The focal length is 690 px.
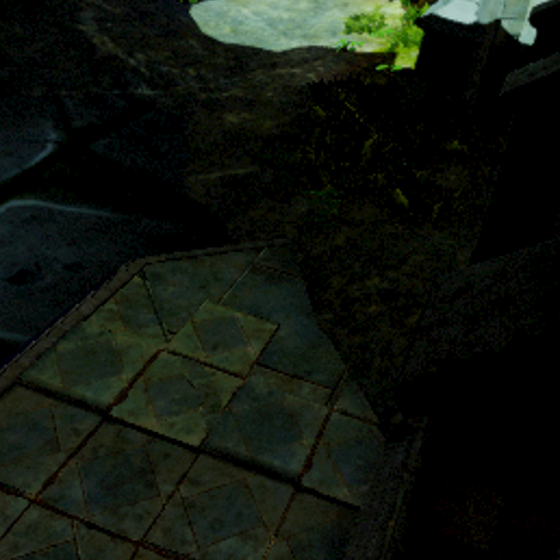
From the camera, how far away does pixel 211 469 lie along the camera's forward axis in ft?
19.4

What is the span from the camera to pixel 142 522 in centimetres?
557

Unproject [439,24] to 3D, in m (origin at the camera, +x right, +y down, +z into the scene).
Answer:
(2.61, -4.18, 10.65)

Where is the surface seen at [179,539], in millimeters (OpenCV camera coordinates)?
(-578, 1646, 5454)

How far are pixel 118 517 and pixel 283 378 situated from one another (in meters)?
1.70

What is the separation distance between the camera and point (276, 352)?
273 inches

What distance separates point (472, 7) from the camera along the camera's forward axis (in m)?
10.7

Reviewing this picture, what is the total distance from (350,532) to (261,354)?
6.07 feet

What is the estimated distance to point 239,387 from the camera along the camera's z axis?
21.5 ft

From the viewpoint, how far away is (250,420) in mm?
6241

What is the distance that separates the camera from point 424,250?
313 inches

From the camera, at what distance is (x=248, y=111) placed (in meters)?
11.6

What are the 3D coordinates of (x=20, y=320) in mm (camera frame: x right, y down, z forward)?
(-2305, 255, 7431)

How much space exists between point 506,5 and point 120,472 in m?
8.50

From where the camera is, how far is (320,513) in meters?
5.70
